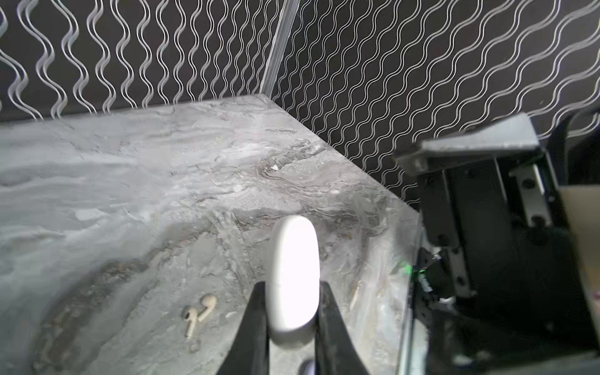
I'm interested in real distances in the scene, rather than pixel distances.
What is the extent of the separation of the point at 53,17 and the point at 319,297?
577 mm

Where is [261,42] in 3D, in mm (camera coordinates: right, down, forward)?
(-119, -440, 747)

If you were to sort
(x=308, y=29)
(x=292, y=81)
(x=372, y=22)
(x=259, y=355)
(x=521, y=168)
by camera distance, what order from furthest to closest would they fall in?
(x=292, y=81) → (x=308, y=29) → (x=372, y=22) → (x=521, y=168) → (x=259, y=355)

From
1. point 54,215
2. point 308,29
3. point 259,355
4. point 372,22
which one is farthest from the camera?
point 308,29

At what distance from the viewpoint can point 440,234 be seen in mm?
151

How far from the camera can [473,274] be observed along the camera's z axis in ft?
0.468

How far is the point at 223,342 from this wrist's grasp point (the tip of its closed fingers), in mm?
245

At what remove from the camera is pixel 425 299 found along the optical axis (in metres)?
0.432

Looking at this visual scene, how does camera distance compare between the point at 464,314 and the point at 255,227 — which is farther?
the point at 255,227

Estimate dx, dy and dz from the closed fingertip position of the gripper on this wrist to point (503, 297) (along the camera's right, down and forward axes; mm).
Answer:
(131, 20, 37)

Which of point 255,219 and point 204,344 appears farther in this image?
point 255,219

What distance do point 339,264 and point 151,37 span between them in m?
0.625

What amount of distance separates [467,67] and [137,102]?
84.3 centimetres

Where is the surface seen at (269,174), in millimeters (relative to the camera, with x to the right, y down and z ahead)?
(-65, -2, 528)

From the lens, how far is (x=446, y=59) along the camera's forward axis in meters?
0.551

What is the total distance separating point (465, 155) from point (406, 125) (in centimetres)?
61.7

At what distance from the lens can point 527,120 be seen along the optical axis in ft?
0.381

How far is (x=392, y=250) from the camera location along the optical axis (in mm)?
511

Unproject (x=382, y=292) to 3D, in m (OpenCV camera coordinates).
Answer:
(0.174, 0.217, 0.413)

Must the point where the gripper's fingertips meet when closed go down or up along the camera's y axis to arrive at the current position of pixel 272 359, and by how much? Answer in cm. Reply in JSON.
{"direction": "down", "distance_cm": 17.4}

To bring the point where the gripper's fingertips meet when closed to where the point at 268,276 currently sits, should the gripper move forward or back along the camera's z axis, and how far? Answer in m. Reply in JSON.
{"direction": "back", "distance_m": 0.018}

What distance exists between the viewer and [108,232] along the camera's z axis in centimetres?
30.0

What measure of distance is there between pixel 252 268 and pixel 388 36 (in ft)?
2.216

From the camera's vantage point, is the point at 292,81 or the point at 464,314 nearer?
the point at 464,314

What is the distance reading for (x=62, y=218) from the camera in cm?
29.0

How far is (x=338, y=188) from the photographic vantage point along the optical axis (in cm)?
60.3

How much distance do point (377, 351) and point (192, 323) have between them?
283 mm
